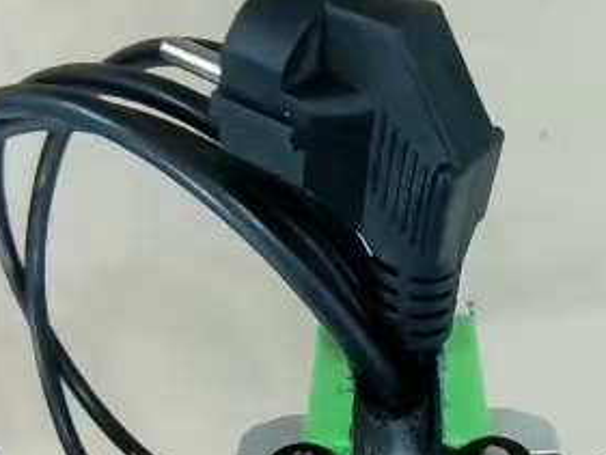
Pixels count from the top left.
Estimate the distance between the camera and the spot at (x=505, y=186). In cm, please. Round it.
Depth: 28 cm.
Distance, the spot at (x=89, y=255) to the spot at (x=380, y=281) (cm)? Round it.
I get 22 cm.
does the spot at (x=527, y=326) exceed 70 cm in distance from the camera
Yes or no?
no
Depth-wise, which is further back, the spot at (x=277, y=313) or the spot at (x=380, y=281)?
That's the spot at (x=277, y=313).
